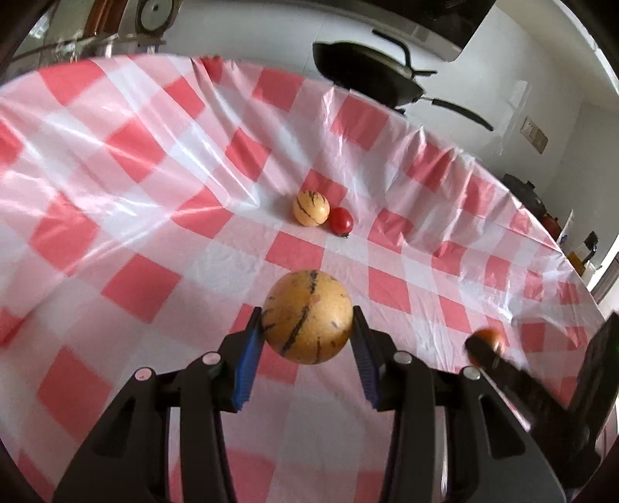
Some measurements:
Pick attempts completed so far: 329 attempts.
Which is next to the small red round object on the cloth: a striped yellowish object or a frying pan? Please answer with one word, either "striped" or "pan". Striped
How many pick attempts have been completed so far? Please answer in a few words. 329 attempts
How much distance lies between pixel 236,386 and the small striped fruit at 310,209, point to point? 231 millimeters
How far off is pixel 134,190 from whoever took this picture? 171 millimeters
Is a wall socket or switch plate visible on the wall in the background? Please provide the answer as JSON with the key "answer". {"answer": "yes"}
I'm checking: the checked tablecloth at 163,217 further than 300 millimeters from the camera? no
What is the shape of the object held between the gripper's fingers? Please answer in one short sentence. The object held between the gripper's fingers is round.
